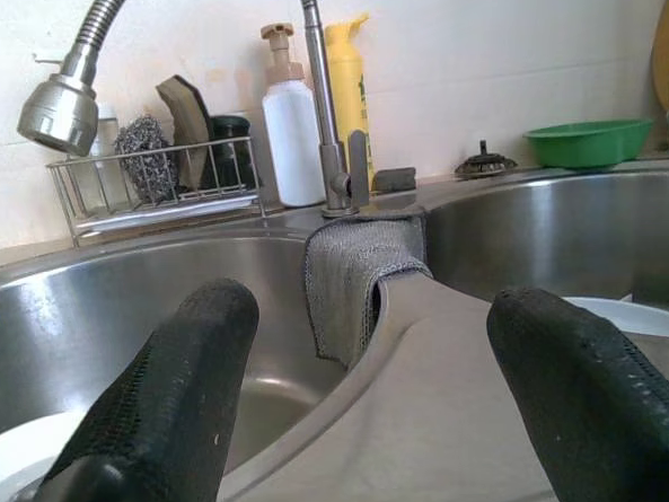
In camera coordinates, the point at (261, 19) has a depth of 0.521 metres.
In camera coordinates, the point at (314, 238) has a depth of 0.406 metres.
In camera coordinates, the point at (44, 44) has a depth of 0.487 metres.
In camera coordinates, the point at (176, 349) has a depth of 0.070 metres.
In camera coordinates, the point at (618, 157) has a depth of 0.507 metres.
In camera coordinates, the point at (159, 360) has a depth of 0.067 metres.
